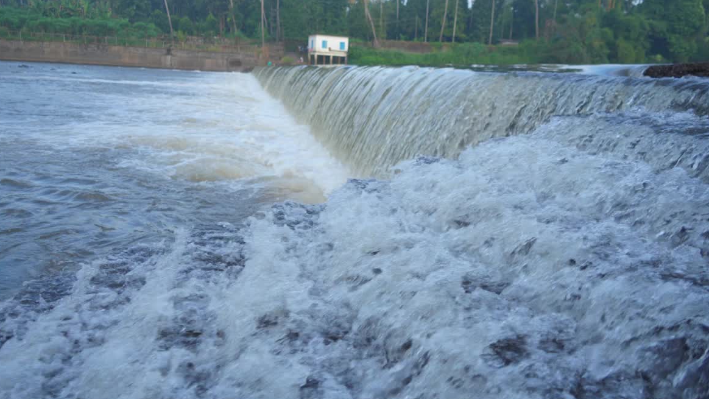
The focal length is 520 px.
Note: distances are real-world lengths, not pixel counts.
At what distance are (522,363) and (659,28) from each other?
145 ft

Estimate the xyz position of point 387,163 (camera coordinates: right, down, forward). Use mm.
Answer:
(403, -435, 6334)

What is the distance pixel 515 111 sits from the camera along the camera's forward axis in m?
5.33

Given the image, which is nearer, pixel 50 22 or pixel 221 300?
pixel 221 300

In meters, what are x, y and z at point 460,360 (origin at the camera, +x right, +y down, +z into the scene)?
(0.41, 0.63, 2.03)

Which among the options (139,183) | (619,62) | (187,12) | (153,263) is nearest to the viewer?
(153,263)

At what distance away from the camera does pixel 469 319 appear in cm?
231

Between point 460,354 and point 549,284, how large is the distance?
2.37 ft

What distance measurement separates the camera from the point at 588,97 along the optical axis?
192 inches

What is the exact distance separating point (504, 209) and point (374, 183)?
2.08 meters

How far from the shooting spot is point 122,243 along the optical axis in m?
3.90

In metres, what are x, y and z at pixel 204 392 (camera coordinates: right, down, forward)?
(-0.61, 0.79, 2.16)

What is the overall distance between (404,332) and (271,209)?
273 centimetres

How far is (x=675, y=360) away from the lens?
1796 millimetres

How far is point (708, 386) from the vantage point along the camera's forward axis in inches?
65.7

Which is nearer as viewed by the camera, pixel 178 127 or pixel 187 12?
pixel 178 127

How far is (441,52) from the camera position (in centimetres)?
4636

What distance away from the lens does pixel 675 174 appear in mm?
3169

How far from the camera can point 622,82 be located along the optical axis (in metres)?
4.80

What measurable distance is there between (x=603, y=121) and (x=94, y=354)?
388 cm

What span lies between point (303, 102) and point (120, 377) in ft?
36.0

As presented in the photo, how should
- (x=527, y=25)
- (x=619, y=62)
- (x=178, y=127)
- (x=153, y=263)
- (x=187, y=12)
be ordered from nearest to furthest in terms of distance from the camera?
(x=153, y=263)
(x=178, y=127)
(x=619, y=62)
(x=527, y=25)
(x=187, y=12)
